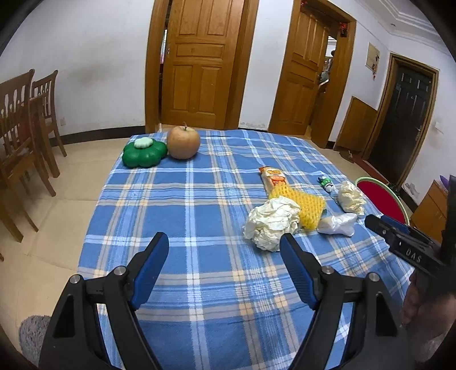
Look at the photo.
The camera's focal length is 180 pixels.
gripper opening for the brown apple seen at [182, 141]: 64 millimeters
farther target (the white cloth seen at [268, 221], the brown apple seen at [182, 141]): The brown apple
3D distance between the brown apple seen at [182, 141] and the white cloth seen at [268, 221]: 212 millimeters
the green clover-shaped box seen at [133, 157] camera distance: 283 millimeters
